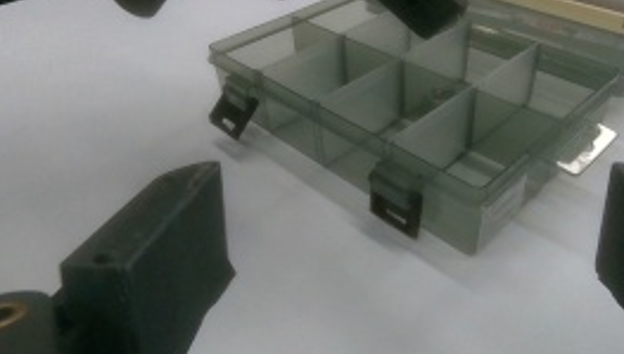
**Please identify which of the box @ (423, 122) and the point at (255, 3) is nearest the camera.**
box @ (423, 122)

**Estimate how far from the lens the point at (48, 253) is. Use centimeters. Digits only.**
25.6

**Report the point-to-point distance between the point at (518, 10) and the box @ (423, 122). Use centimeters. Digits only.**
23.7

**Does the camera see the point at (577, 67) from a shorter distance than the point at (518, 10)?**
Yes

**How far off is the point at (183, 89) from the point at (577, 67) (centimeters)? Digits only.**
25.2

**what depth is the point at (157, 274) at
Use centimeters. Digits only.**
7.4

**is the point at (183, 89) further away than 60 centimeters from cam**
No

